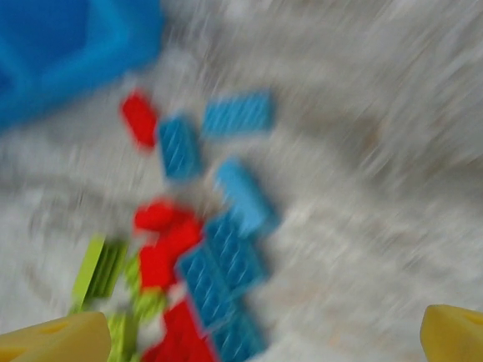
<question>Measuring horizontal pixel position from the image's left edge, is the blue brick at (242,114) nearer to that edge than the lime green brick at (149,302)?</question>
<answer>No</answer>
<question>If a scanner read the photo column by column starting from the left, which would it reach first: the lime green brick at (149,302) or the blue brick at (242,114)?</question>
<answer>The lime green brick</answer>
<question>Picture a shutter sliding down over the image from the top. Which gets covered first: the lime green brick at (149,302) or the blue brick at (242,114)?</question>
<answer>The blue brick</answer>
